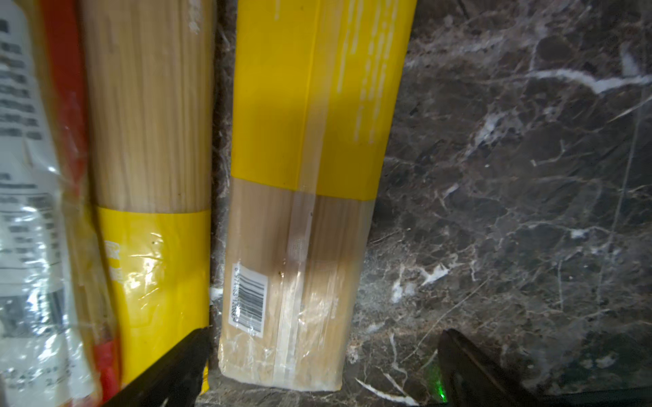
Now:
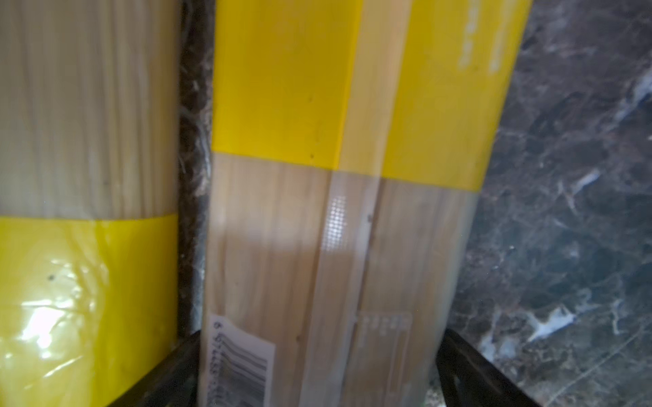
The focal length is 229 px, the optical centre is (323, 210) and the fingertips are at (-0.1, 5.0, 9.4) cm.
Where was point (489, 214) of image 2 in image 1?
[395, 209]
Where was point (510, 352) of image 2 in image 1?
[411, 292]
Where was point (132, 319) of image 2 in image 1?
[189, 266]
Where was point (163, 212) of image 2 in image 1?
[204, 208]
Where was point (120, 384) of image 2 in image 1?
[183, 301]
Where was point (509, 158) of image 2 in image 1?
[405, 177]
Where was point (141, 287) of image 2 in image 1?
[194, 249]
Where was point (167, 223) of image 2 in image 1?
[206, 214]
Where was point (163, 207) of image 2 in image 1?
[205, 205]
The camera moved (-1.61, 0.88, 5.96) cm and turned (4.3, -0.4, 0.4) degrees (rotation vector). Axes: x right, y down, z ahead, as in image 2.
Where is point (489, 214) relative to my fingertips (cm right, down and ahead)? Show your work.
Match in image 1: (395, 209)
Lens distortion: small
Corrected for the turn = (395, 209) rotated by (-4.3, 0.4, -0.4) degrees = (397, 226)
Shift in x = 397 - 489 = -92 px
Pixels from centre = 397 - 323 = 74 px
Depth = (focal length * move right - pixels from centre * move ahead) / shift = (229 * (-1.61) - 74 * 5.96) / (-92) = (-368.69 - 441.04) / (-92) = -809.73 / (-92) = 8.8 cm
Right of the camera = (x - centre x) * depth / focal length = (489 - 323) * 8.8 / 229 = 6.4 cm
Down from the camera = (y - centre y) * depth / focal length = (214 - 210) * 8.8 / 229 = 0.2 cm
Offset = (right, down, depth) - fingertips = (6.4, 0.2, 8.8) - (-0.1, 5.0, 9.4) = (6.5, -4.8, -0.6) cm
Between the fingers? no
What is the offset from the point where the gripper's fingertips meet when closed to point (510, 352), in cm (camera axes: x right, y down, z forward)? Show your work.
Match in image 1: (411, 292)
Lens distortion: small
Corrected for the turn = (411, 292) rotated by (-4.3, 0.4, -0.4) degrees = (416, 312)
Shift in x = 416 - 510 = -94 px
Pixels from centre = 416 - 323 = 93 px
Depth = (focal length * move right - pixels from centre * move ahead) / shift = (229 * (-1.61) - 93 * 5.96) / (-94) = (-368.69 - 554.28) / (-94) = -922.97 / (-94) = 9.8 cm
Right of the camera ≈ 8.1 cm
Down from the camera ≈ 5.7 cm
Offset = (right, down, depth) - fingertips = (8.1, 5.7, 9.8) - (-0.1, 5.0, 9.4) = (8.2, 0.7, 0.4) cm
Between the fingers? no
